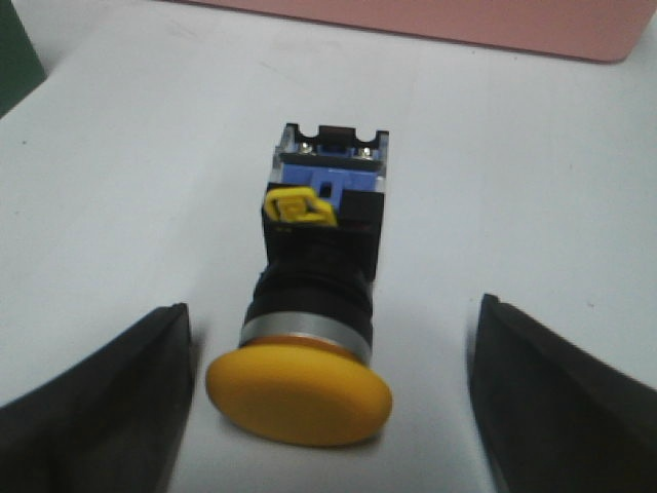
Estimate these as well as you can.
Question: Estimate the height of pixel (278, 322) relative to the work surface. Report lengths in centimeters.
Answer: roughly 3.3cm

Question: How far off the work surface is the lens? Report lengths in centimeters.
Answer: roughly 12.3cm

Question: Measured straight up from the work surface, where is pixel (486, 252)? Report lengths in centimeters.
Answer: roughly 0.0cm

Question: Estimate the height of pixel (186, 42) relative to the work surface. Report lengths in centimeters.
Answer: roughly 0.0cm

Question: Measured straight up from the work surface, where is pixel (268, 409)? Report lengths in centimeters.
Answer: roughly 2.0cm

